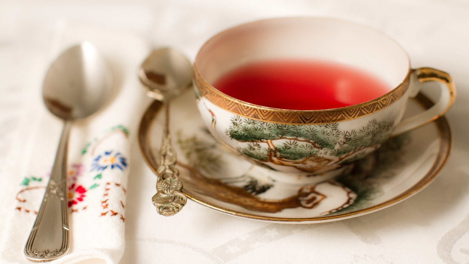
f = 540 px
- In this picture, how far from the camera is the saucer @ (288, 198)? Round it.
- Roughly 0.22 meters.
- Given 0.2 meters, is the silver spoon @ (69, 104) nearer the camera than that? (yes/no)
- No.
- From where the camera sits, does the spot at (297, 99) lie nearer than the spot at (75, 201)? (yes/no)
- No.
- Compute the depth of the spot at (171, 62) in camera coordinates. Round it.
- About 0.30 meters from the camera.
